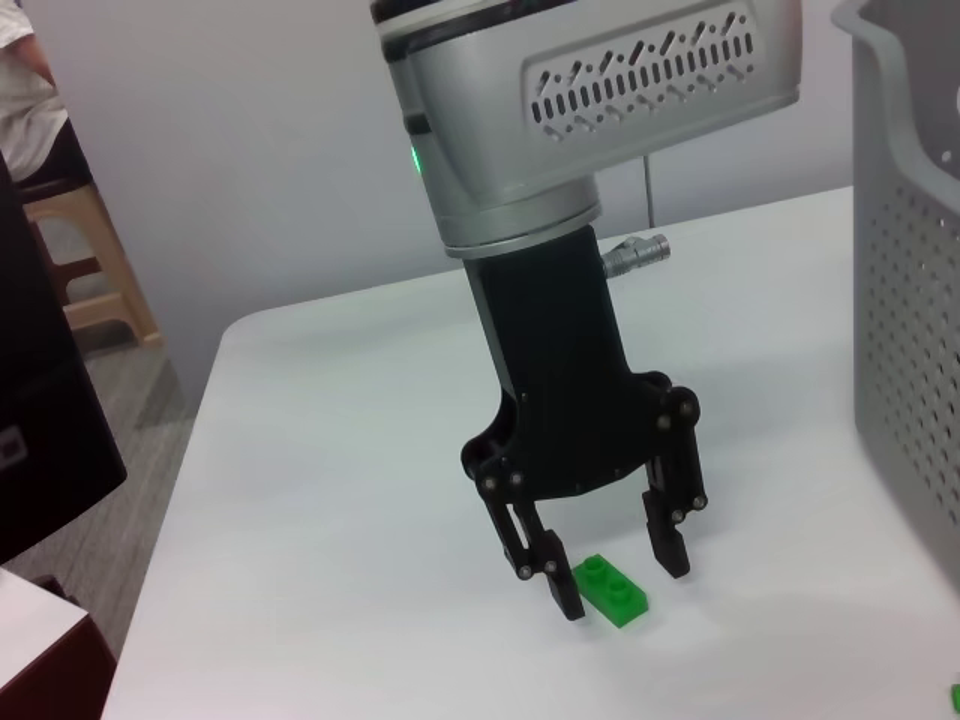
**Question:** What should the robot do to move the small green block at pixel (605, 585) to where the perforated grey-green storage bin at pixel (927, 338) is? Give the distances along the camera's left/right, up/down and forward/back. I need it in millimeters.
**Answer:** Right by 106 millimeters, up by 99 millimeters, back by 50 millimeters

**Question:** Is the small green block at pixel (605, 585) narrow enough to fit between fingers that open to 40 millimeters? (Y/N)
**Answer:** Y

